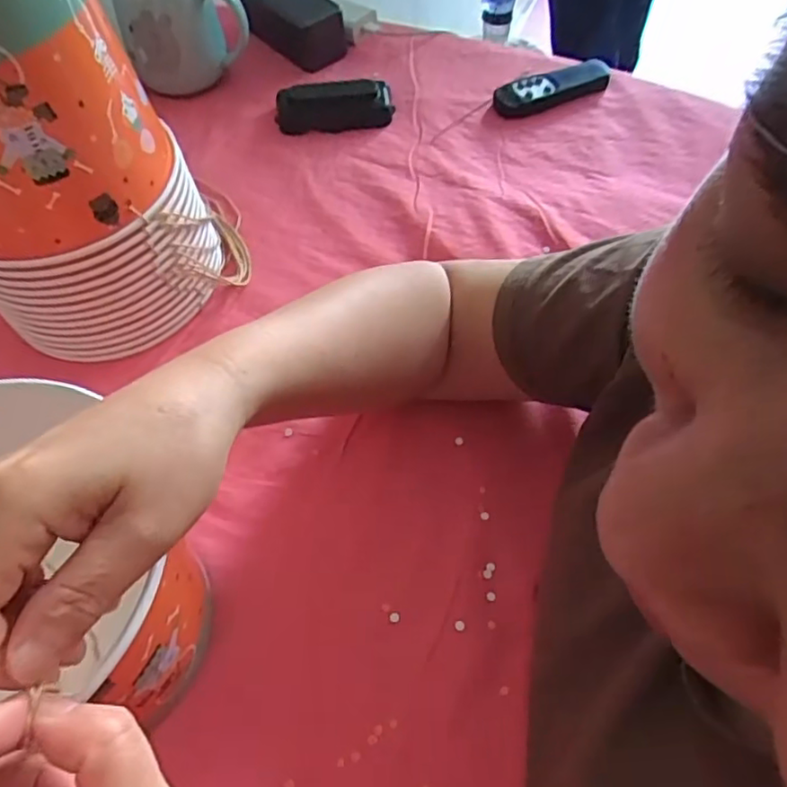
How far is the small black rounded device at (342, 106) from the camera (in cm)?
58.2
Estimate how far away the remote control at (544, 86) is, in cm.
59.8
